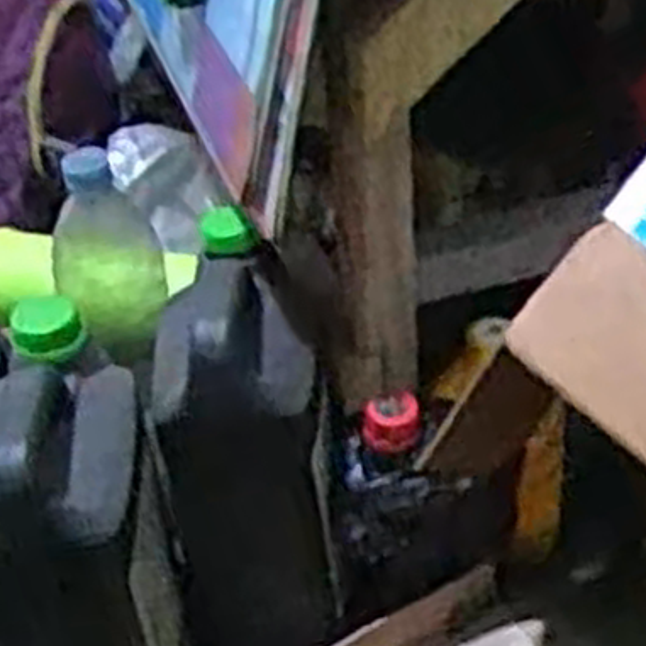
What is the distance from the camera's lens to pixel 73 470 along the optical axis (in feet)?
2.732

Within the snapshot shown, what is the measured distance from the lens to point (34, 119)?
4.380 feet

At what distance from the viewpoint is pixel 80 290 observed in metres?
0.976

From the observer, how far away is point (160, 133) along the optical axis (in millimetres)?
1223

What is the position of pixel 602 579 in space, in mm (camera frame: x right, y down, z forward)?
(217, 199, 1022)

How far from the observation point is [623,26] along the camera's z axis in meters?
1.174

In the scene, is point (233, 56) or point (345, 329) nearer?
point (233, 56)

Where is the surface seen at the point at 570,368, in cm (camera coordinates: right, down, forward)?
(14.2, 2.6, 76.1)

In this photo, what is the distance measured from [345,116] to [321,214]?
0.255 m

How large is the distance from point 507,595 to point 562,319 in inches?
13.76

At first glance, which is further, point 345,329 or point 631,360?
point 345,329

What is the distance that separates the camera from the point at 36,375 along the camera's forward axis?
843 mm

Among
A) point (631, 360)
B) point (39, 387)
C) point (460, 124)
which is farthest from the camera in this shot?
point (460, 124)

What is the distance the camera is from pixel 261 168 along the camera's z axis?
2.772 ft

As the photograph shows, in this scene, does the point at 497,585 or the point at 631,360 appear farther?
the point at 497,585

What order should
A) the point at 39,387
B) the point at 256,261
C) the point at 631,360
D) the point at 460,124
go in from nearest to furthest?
the point at 631,360 → the point at 39,387 → the point at 256,261 → the point at 460,124

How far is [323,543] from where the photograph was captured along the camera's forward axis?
96.1cm

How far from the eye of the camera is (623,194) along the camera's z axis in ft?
2.505

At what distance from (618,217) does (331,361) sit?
302 millimetres

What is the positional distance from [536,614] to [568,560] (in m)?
0.052

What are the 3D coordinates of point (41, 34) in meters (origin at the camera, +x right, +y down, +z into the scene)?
(-0.278, -0.284, 1.304)

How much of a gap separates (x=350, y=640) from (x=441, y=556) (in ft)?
0.303

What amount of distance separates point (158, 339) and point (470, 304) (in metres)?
0.243
